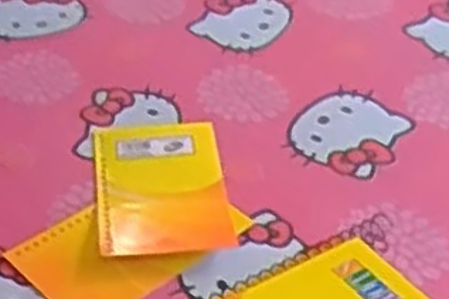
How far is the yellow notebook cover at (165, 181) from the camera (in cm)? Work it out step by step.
Edge pixels: (95, 191), (227, 191)
Actual size ≈ 8.3 cm
Apparent size = 227 − 95 = 132 px
Focal length ≈ 940 px
Depth = focal length × actual size / apparent size = 940 × 8.3 / 132 = 59.1 cm
